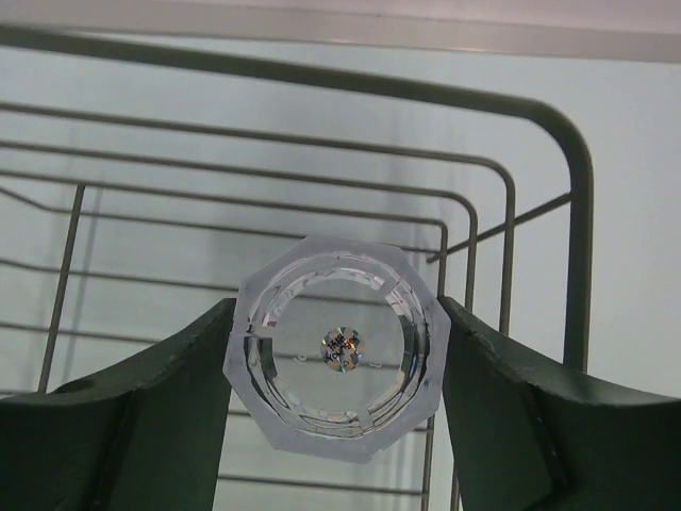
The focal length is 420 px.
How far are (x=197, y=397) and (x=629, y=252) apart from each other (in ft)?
0.83

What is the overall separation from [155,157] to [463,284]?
0.19 meters

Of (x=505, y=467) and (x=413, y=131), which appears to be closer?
(x=505, y=467)

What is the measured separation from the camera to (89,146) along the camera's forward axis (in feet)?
0.77

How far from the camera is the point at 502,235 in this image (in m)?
0.24

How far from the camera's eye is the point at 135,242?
22.9 cm

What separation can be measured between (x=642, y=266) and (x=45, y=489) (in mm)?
288

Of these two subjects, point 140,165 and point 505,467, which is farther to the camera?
point 140,165

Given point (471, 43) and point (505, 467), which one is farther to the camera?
point (471, 43)

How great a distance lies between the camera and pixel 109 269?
0.23 meters

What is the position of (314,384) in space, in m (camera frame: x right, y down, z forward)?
(-0.009, 0.037, 0.122)

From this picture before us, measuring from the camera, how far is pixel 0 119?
23.4cm

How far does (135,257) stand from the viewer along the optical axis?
228mm

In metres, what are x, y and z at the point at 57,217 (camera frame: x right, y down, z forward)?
(-0.159, -0.023, 0.228)

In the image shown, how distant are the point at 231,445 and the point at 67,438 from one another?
185mm

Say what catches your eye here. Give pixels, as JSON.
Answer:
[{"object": "clear glass tumbler", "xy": [338, 405]}]

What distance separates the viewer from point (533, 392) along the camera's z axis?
0.224 feet

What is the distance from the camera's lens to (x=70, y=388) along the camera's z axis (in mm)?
75
